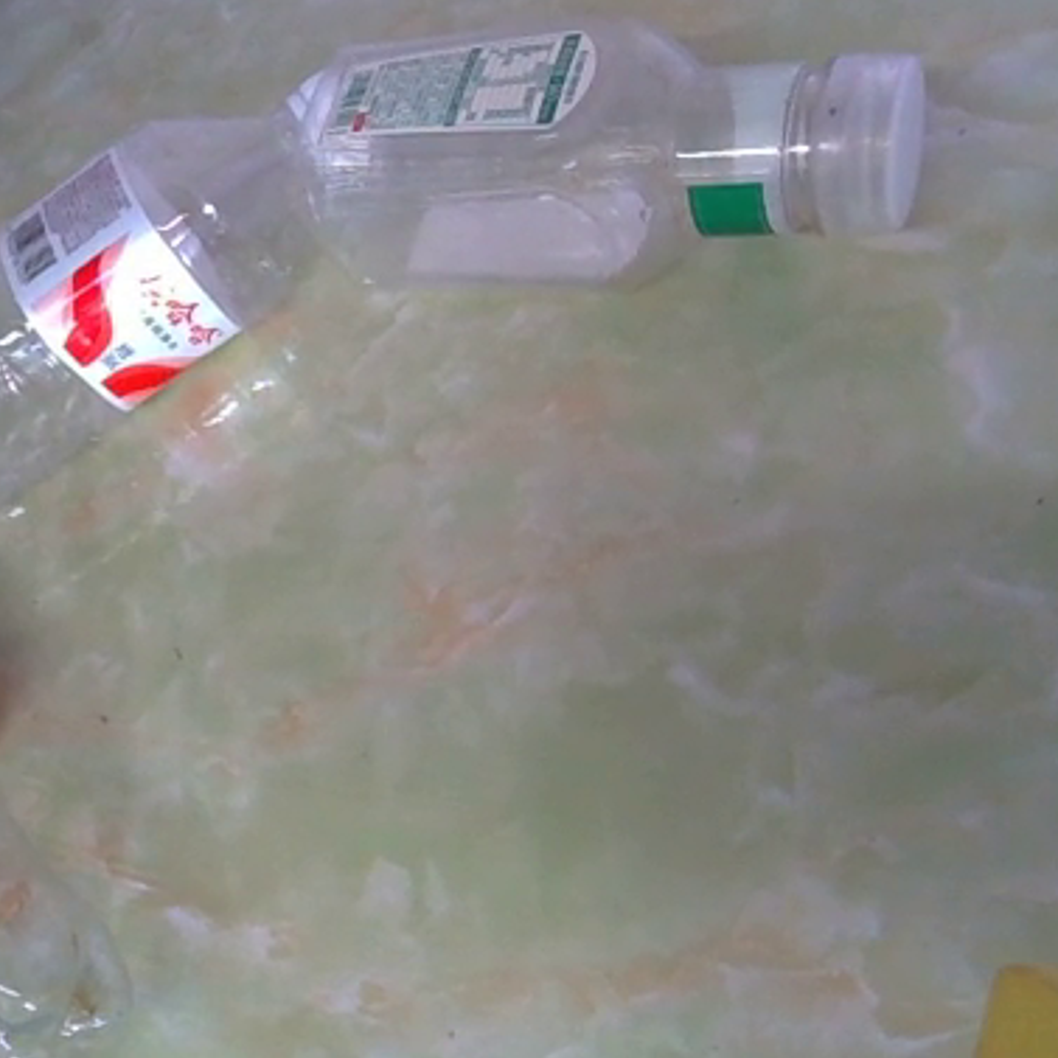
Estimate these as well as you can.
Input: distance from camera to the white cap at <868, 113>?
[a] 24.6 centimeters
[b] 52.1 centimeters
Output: a
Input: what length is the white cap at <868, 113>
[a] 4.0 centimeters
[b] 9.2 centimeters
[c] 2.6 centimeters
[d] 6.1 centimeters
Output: a
